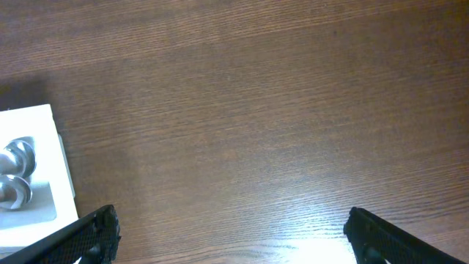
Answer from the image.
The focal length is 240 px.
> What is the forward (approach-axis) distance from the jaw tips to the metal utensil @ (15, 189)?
0.13 metres.
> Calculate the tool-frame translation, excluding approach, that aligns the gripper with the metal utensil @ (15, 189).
0.23 metres left, 0.09 metres down.
